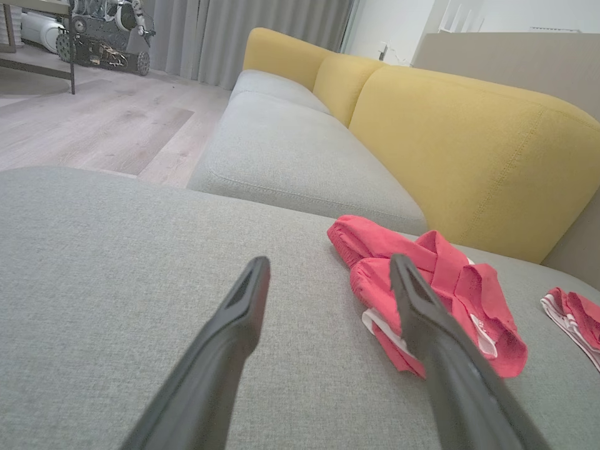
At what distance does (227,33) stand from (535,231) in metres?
3.535

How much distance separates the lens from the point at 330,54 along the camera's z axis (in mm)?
2544

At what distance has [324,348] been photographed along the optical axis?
0.247 meters

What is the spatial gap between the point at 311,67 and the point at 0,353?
284.5 centimetres

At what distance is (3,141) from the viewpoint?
119.2 centimetres

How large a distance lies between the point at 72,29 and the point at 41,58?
684 millimetres

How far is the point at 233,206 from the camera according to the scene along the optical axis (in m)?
0.441

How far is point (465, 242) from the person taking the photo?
0.699 meters

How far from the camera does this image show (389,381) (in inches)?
9.21

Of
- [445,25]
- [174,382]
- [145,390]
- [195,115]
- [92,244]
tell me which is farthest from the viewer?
[195,115]

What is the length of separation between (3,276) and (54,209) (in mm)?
110

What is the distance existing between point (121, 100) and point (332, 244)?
218.5cm

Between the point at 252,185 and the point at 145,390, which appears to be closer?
the point at 145,390

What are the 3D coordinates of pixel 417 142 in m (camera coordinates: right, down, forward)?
(0.366, -0.257, 0.934)

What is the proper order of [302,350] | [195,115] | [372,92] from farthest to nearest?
[195,115], [372,92], [302,350]

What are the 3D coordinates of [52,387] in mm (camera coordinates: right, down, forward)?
(-146, 96, 183)

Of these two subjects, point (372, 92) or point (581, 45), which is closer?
point (581, 45)

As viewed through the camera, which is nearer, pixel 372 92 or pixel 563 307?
pixel 563 307

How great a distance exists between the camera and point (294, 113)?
121.6 centimetres

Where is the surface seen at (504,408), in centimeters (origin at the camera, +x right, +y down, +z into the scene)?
(3.8, 3.4, 5.1)

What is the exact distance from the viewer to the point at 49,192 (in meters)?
0.365

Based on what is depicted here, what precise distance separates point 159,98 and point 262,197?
2.185 meters

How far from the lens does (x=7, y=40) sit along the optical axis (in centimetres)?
235.2
